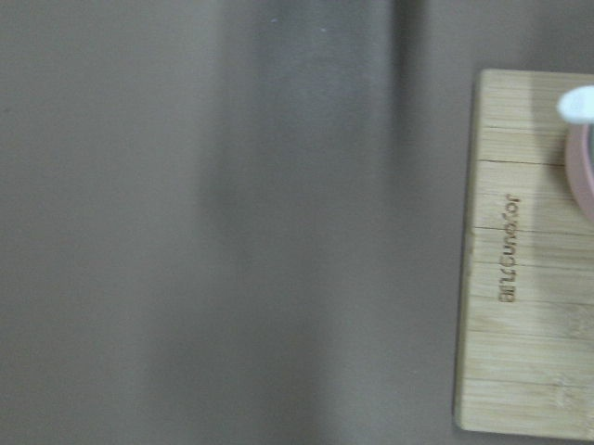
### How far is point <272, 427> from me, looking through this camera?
297 millimetres

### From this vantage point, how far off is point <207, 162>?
312 millimetres

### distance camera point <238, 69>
316 millimetres

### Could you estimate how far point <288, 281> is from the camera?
304 millimetres

